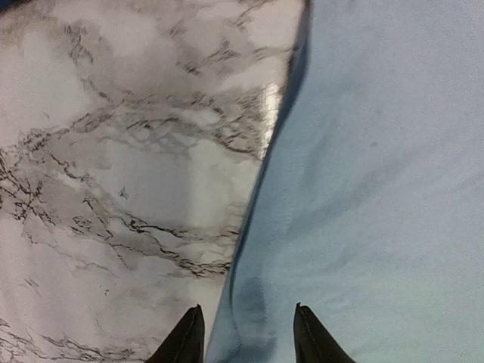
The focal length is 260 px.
**Question:** The blue cloth at <364, 227> within 20 centimetres of the fingers' ends?
[A] No
[B] Yes
**Answer:** B

